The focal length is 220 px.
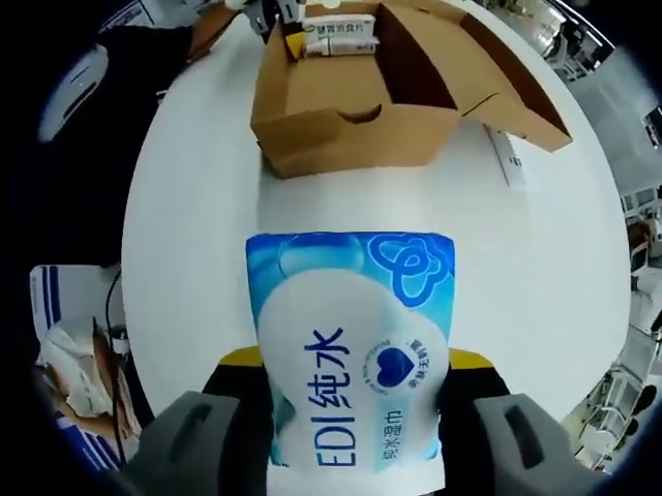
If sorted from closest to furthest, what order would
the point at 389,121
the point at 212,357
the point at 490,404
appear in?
the point at 490,404 < the point at 389,121 < the point at 212,357

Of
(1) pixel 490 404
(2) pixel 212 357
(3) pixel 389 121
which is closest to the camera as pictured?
(1) pixel 490 404

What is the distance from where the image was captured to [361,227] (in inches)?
8.00

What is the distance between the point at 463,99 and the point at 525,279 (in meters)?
0.21

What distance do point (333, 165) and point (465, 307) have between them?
19.3 centimetres

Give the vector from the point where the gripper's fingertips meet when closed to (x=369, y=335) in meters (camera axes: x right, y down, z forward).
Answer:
(-0.004, -0.027, -0.058)

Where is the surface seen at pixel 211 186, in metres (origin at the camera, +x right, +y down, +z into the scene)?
(-0.159, -0.077, 0.209)

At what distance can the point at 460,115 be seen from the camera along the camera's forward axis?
0.405 feet

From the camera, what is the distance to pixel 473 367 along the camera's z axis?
0.07m

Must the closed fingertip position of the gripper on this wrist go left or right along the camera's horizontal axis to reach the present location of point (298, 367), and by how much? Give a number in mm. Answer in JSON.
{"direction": "left", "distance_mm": 29}

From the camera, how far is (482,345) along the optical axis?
188mm

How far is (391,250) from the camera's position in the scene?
0.246 feet

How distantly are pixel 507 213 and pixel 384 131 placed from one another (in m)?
0.18

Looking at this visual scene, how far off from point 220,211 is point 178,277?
95 mm

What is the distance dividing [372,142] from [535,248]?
0.24 m

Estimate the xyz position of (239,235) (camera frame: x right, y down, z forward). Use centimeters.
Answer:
(-11.0, -1.8, 20.2)

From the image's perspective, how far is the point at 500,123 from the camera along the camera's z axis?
0.12 metres

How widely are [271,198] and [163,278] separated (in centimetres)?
17.3

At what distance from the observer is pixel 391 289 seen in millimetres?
72

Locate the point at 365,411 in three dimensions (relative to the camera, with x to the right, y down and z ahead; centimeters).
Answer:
(0.7, 6.2, 6.8)

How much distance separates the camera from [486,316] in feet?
0.63

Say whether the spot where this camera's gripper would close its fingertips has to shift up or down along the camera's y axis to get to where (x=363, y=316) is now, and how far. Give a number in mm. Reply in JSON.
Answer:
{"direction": "up", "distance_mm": 34}

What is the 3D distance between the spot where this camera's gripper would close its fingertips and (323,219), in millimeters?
121

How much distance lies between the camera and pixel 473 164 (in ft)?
0.70

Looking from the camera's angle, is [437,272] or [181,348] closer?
[437,272]

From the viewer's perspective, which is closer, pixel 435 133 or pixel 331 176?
pixel 435 133
